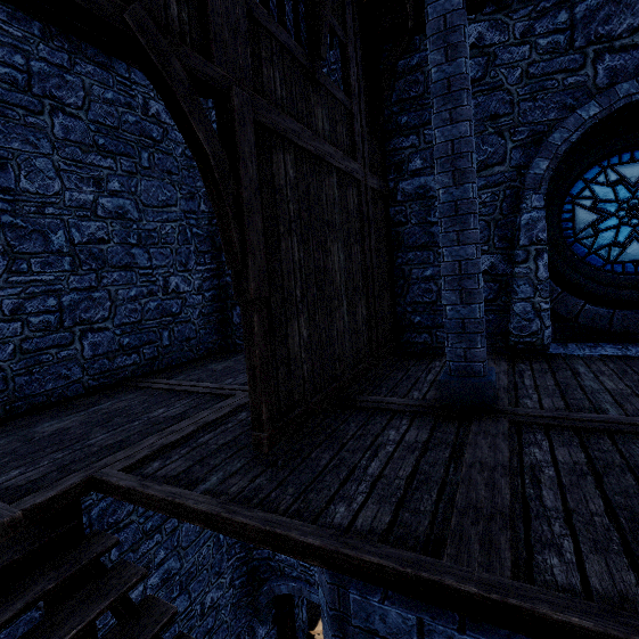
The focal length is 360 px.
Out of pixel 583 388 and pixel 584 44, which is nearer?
pixel 583 388

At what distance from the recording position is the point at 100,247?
613 centimetres

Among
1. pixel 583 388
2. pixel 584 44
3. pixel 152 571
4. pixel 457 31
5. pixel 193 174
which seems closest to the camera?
pixel 457 31

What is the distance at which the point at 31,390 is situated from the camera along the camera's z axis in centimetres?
523

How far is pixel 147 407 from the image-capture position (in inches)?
197

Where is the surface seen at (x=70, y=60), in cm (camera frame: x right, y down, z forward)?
(-409, -424, 565)

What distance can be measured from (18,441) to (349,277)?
4352 mm

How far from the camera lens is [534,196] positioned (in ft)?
18.5

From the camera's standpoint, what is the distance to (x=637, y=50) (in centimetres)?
498

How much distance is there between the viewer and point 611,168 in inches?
243

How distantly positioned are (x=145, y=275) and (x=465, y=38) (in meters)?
6.19

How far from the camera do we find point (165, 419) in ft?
14.6

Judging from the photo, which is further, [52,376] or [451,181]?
[52,376]

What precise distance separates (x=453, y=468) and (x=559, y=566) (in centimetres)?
99

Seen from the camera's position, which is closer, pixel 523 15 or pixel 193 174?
pixel 523 15

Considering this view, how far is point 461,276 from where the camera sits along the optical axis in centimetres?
381

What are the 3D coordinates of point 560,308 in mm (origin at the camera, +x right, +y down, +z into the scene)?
(4257, -221, 6549)

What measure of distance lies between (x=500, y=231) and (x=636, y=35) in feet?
9.91

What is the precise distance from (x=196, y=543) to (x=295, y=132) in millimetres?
8375

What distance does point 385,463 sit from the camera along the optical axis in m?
3.08

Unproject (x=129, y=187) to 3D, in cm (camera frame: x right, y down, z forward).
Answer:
(-356, -248, 660)

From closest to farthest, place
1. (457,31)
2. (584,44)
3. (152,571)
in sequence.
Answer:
(457,31)
(584,44)
(152,571)

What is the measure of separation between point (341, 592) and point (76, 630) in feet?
6.12
